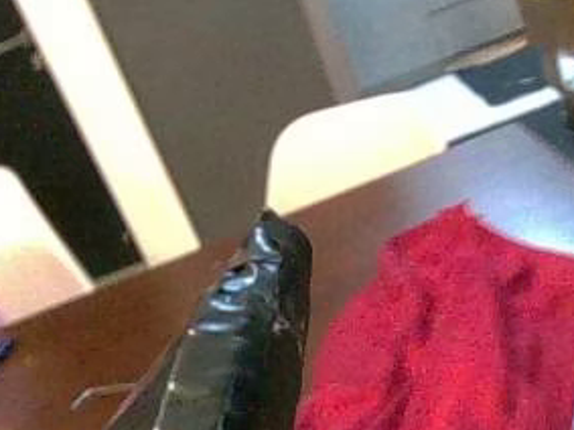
How far is the surface at <199, 258> from where the picture was taken (centimetres)? No need to be exact. -> 79cm
What's the camera depth reading for the surface at <376, 124> (centimetres)? No need to be exact. -> 91cm
Estimate the depth separation of the surface at <345, 284> relative to the surface at <264, 420>. Report lengths in centimetres. No need to be exact. -> 51cm
Which object, the surface at <508, 142> or the surface at <185, 372>, has more distance to the camera? -> the surface at <508, 142>
